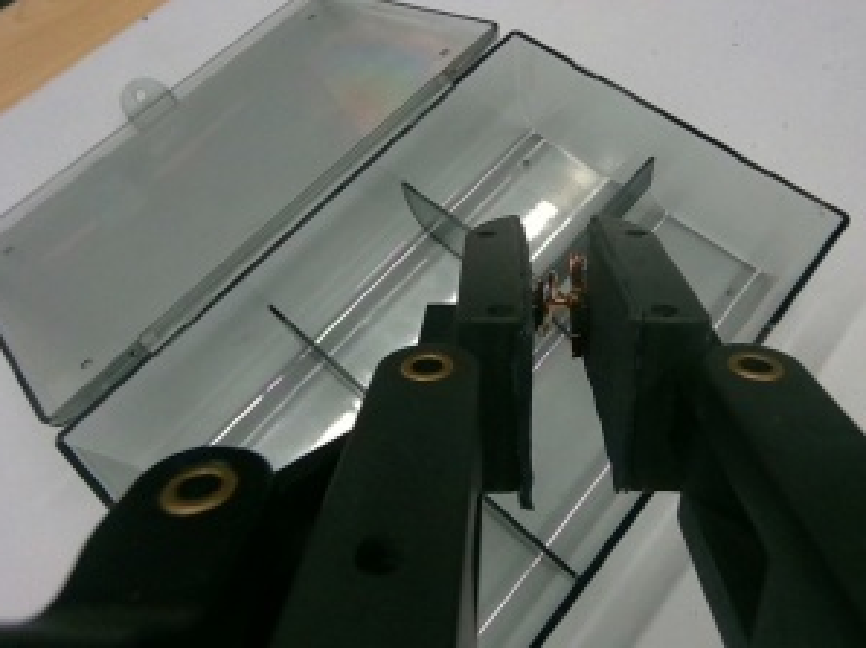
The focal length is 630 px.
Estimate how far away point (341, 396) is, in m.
0.206
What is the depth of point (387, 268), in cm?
22.6
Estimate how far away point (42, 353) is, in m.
0.223
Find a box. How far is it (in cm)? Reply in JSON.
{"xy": [727, 187], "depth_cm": 19.8}
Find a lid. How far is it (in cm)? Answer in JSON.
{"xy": [213, 169], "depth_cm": 25.1}
